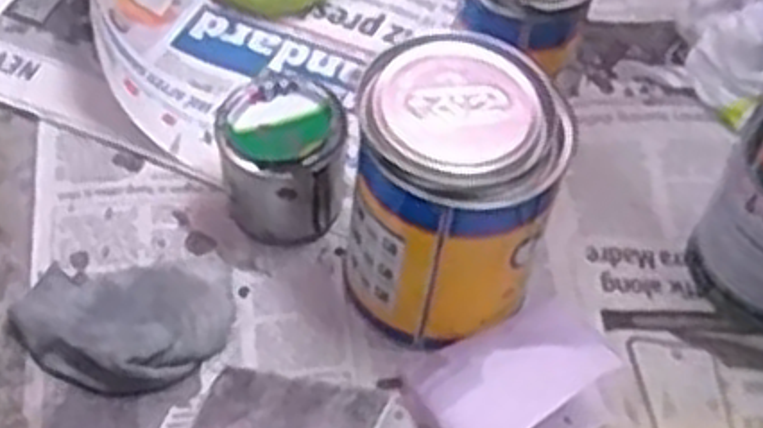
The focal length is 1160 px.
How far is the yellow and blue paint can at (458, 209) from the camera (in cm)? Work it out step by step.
Opposite edges: (454, 31), (454, 344)
True size ≈ 16.8 cm
Apparent size = 344 − 31 = 313 px
Depth = focal length × true size / apparent size = 1160 × 16.8 / 313 = 62.3 cm
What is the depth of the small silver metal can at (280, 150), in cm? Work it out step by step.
Opposite edges: (280, 74), (280, 246)
True size ≈ 10.1 cm
Apparent size = 246 − 74 = 172 px
Depth = focal length × true size / apparent size = 1160 × 10.1 / 172 = 68.1 cm
